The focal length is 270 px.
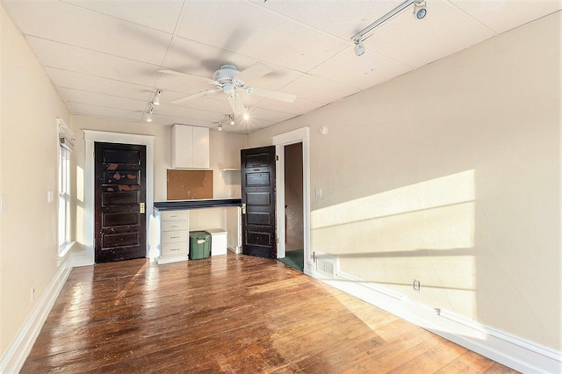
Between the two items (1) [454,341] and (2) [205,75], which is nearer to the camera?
(1) [454,341]

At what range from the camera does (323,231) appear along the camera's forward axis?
388 centimetres

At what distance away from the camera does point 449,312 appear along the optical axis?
7.88 ft

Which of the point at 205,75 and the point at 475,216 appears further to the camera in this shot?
the point at 205,75

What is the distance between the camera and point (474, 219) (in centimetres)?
224

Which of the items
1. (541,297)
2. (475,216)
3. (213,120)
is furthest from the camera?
(213,120)

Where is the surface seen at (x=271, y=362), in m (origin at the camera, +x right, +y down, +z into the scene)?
(-0.07, 1.34, 2.07)

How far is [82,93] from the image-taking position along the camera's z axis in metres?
3.36

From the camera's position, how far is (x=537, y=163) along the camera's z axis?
1915mm

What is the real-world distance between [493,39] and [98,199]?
5.57m

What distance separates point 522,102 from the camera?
1986 mm

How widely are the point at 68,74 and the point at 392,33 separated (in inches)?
122

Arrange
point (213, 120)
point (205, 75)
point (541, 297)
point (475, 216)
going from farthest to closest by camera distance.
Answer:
point (213, 120) > point (205, 75) > point (475, 216) > point (541, 297)

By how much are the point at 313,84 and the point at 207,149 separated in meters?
2.90

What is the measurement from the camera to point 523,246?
6.49ft

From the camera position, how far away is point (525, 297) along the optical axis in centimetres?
197

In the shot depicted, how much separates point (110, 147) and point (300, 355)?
452 cm

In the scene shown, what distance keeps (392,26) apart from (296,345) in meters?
2.62

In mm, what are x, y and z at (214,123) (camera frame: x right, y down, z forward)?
(-1211, -1163, 4953)

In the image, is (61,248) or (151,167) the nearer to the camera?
(61,248)

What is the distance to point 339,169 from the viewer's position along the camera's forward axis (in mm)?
3582

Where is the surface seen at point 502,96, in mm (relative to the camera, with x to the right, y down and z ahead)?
(1704, -699, 2084)

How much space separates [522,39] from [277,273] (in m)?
3.71
